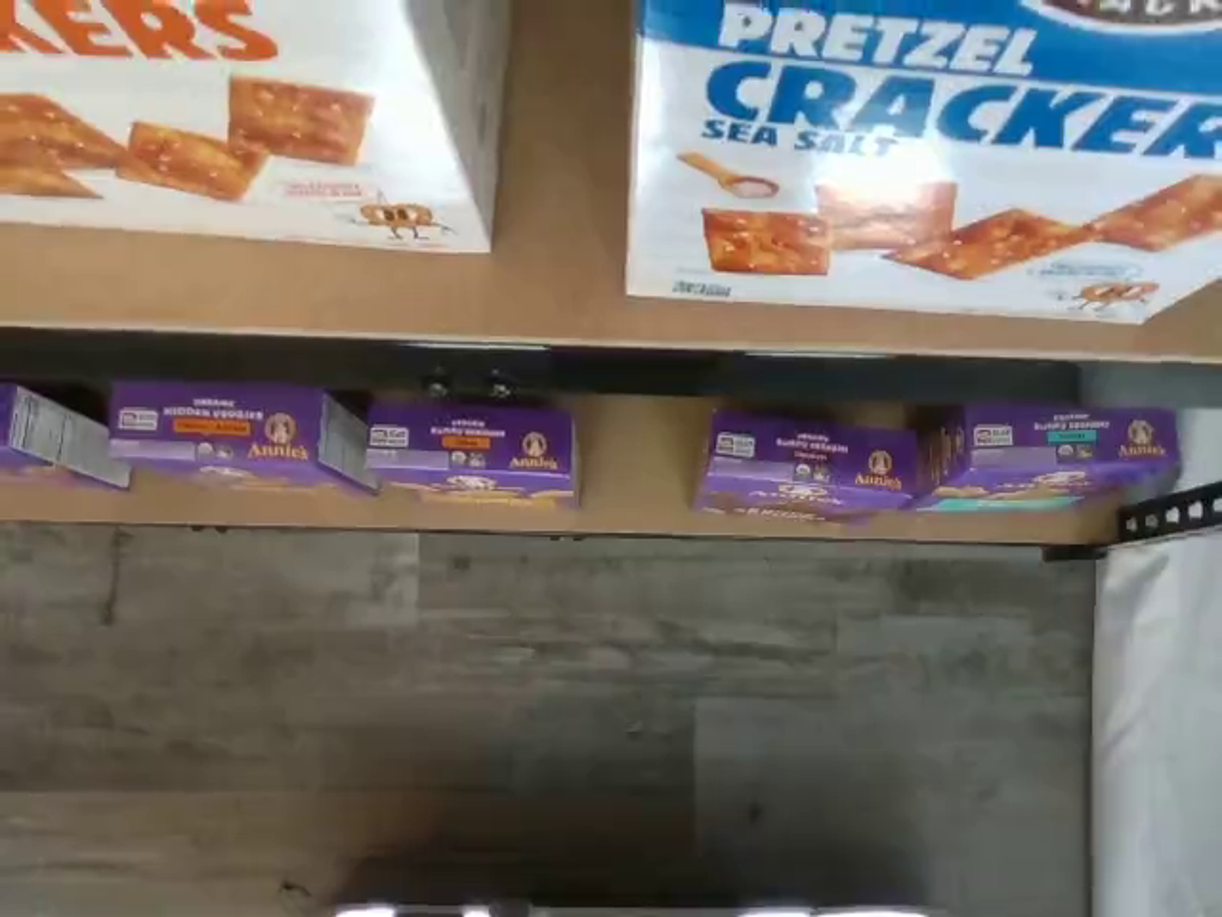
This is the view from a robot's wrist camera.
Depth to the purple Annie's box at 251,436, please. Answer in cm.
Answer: 77.0
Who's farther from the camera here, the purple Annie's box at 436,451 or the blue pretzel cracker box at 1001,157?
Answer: purple Annie's box
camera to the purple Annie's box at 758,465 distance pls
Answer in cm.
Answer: 76.8
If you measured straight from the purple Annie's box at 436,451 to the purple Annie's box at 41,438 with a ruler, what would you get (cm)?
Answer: 29.3
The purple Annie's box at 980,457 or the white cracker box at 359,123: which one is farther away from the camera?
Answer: purple Annie's box
